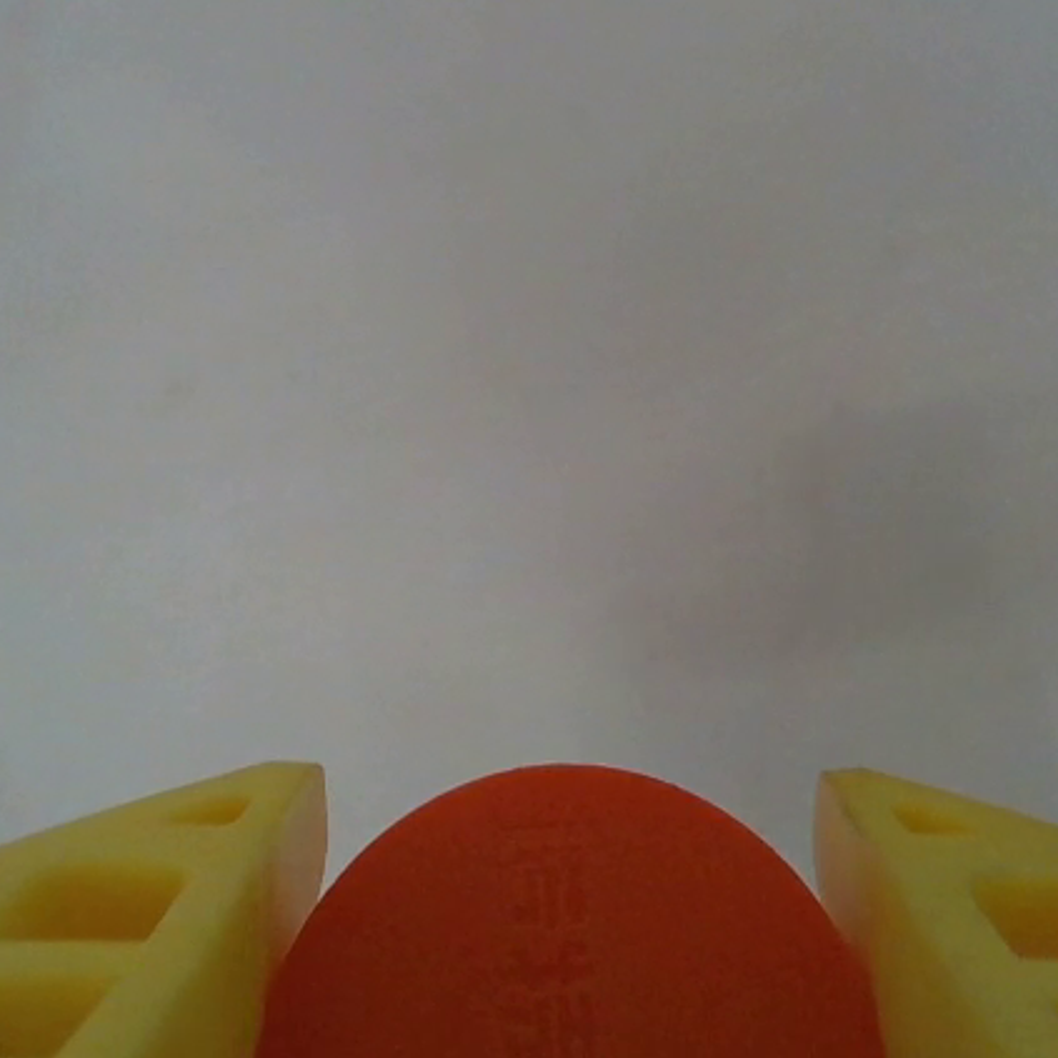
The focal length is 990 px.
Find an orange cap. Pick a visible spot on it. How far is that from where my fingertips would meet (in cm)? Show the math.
Where the fingertips would meet: at (574, 814), depth ≈ 9.4 cm
Orange cap: at (556, 914), depth ≈ 7.8 cm
Ahead = object depth − fingertip depth = 7.8 − 9.4 = -1.6 cm
Right of the fingertips ≈ -0.2 cm
Down from the fingertips ≈ 0.2 cm
Straight-line distance = √(ahead² + right² + down²) = √((-1.6)² + (-0.2)² + 0.2²) = 1.6 cm
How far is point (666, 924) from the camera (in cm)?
7.7
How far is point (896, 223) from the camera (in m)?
0.140
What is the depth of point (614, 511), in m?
0.152
